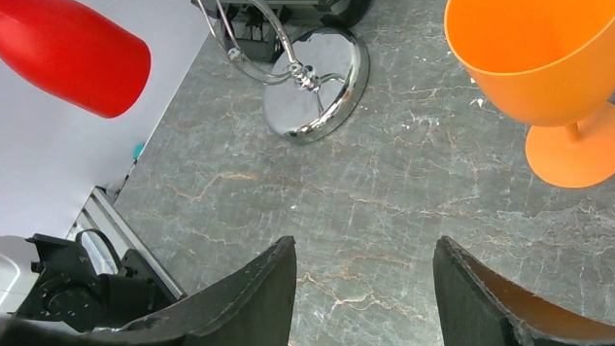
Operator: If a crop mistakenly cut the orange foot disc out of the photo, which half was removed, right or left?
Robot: right
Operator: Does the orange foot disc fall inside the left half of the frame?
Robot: no
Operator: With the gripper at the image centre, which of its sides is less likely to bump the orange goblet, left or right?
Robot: left
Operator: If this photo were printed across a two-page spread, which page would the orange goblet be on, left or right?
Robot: right
